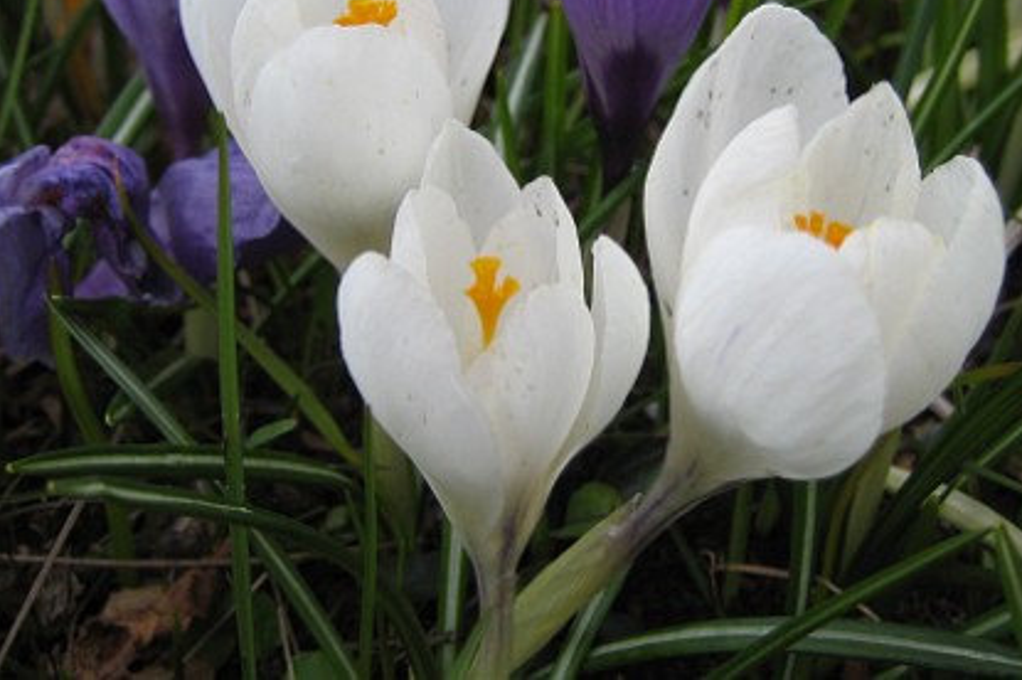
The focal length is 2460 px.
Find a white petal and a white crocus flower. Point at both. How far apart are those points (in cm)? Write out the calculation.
White petal: at (422, 392), depth ≈ 26.1 cm
White crocus flower: at (488, 341), depth ≈ 27.6 cm
Offset in the image plane ≈ 0.8 cm
Depth offset = 27.6 − 26.1 = 1.5 cm
Straight-line distance = √(offset in the image plane² + depth offset²) = √(0.8² + 1.5²) = 1.7 cm
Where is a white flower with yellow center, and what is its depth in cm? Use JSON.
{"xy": [808, 257], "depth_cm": 25.5}
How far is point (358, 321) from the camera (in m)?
0.262
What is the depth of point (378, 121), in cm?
29.0
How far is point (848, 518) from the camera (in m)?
0.340
